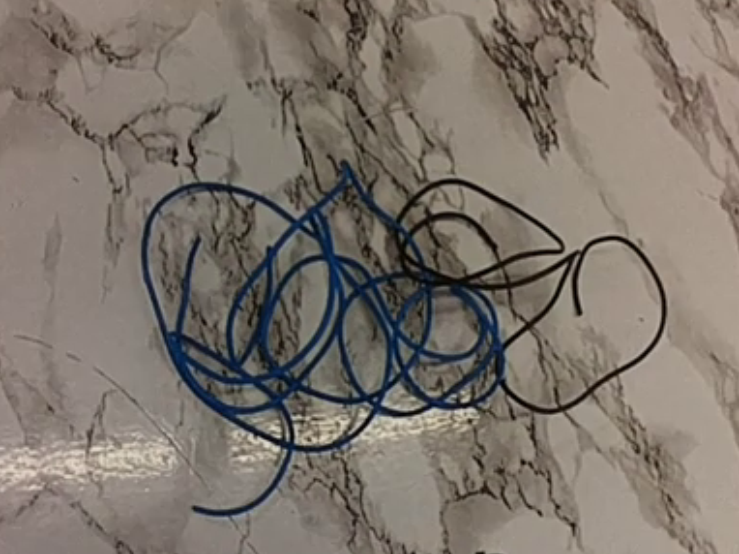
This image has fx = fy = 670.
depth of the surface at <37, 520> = 0.19 m
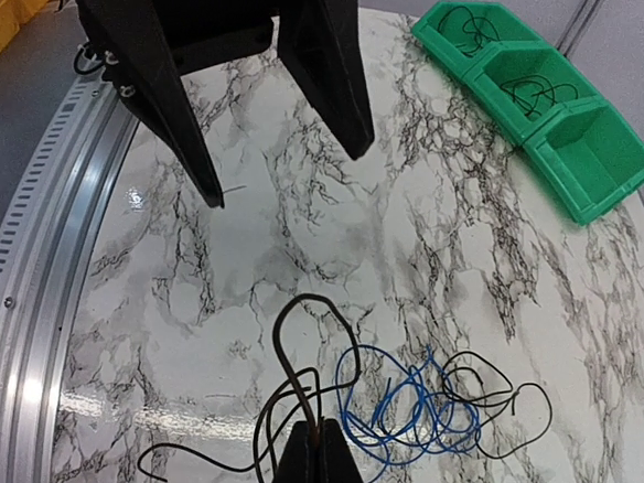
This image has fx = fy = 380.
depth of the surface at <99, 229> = 0.31 m
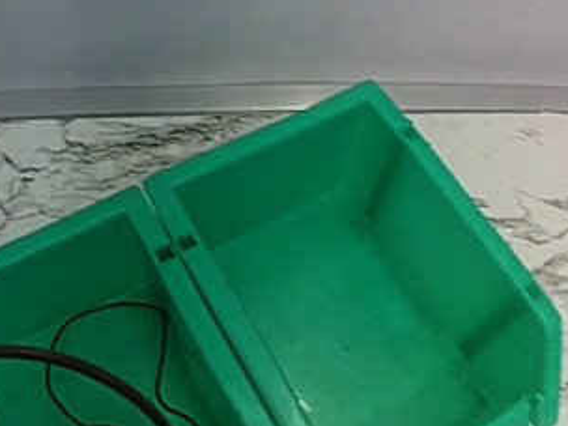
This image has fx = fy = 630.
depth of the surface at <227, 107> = 0.39 m
